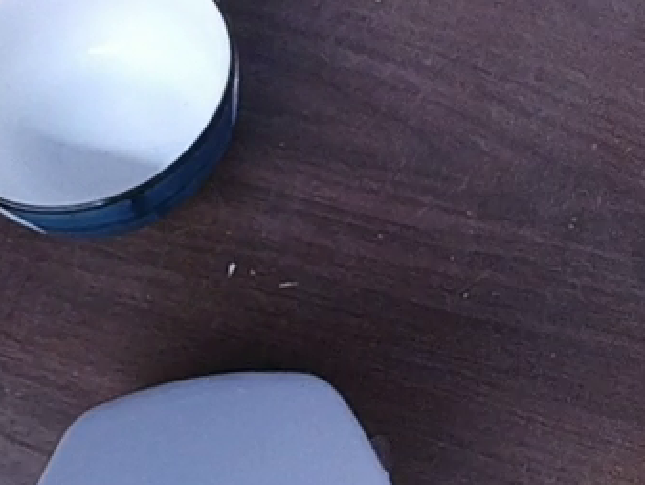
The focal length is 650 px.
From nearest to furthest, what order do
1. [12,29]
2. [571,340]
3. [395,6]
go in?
[12,29] < [571,340] < [395,6]

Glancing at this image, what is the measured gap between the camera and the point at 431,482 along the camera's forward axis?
23.8 centimetres

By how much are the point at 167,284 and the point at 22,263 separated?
0.07 meters

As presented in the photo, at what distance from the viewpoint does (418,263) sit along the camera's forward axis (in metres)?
0.26

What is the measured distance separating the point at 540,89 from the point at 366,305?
0.14m

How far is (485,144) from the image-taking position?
283mm

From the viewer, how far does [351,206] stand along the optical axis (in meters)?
0.27

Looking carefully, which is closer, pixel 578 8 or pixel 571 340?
pixel 571 340

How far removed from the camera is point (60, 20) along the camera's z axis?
239 millimetres

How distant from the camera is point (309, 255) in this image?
0.26 metres

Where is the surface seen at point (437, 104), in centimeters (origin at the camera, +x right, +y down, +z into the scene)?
(5.3, -6.2, 28.8)

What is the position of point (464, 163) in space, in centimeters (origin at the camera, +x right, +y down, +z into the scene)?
(6.2, -3.4, 27.9)

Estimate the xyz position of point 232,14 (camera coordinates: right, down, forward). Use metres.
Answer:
(-0.041, -0.110, 0.298)

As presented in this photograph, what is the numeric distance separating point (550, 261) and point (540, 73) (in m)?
0.09

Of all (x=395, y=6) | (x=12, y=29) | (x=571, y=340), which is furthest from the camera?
(x=395, y=6)

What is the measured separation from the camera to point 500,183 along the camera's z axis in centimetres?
27.8

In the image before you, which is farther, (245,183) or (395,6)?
(395,6)

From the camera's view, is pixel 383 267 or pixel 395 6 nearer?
pixel 383 267

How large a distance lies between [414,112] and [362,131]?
0.03 meters

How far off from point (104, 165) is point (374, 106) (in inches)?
4.73

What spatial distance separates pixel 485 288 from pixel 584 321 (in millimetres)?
47

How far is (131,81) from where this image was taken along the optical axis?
0.26 m

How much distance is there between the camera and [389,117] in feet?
0.93
